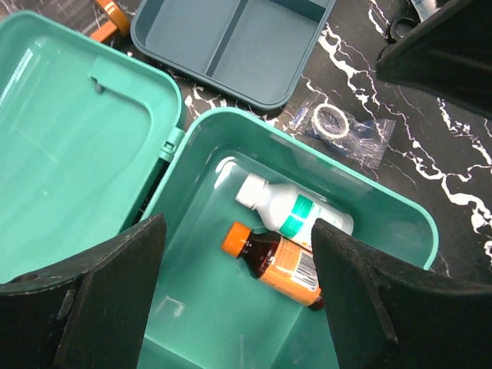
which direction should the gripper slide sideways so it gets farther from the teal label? left
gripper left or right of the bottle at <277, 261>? left
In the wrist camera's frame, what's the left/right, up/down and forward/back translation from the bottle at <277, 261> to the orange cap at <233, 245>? left: 0.036 metres, up: 0.012 metres and forward: 0.007 metres
